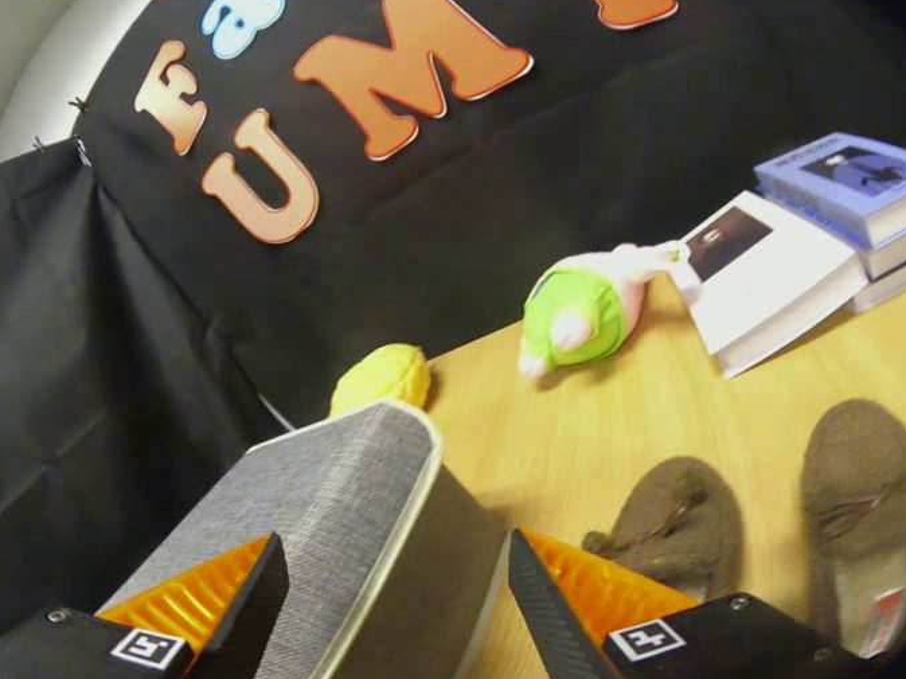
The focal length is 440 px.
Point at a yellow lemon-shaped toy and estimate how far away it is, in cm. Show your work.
Position in the image: (389, 377)
Edge pixels: (338, 381), (430, 374)
Size in the image = √((430 − 338)² + (381 − 374)²) = 92 px
True size ≈ 13.9 cm
Distance = focal length × true size ÷ size in the image = 440 × 13.9 ÷ 92 = 66.5 cm
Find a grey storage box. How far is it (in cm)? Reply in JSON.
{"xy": [394, 542], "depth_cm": 21.8}
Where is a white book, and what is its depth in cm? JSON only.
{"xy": [770, 273], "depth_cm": 28.2}
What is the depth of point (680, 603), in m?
0.079
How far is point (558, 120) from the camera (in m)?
0.581
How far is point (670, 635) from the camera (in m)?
0.060
